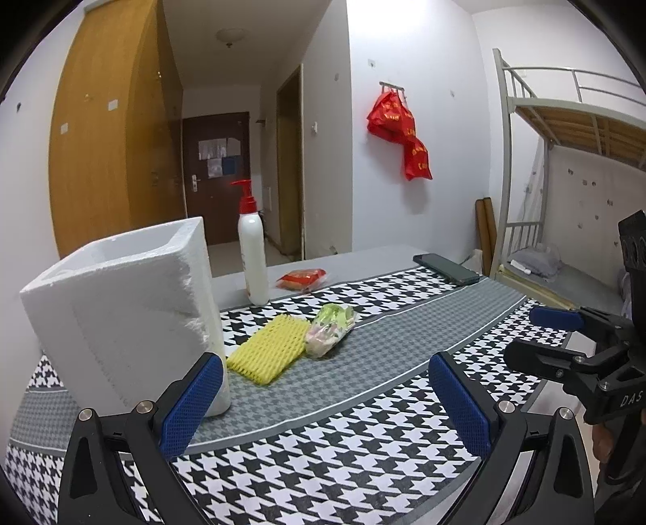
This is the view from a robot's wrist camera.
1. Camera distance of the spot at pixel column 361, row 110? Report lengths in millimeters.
1200
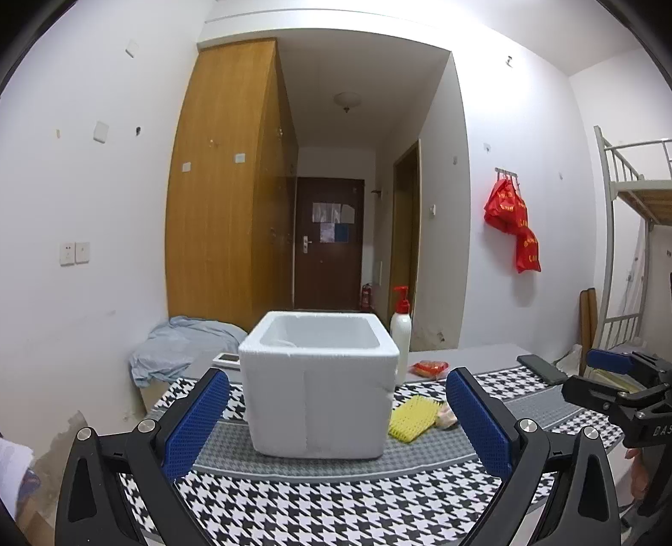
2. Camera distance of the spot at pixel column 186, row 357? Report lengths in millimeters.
1037
